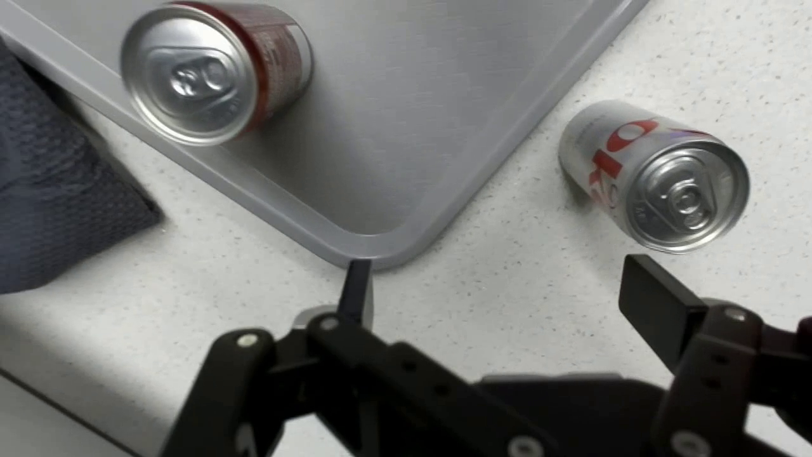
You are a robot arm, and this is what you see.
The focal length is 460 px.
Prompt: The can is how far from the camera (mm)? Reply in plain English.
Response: From where the picture was taken, the can is about 227 mm away.

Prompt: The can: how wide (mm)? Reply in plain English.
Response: The true width of the can is 56 mm.

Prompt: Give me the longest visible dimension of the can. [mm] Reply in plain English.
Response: Tip to tip, the can measures about 108 mm.

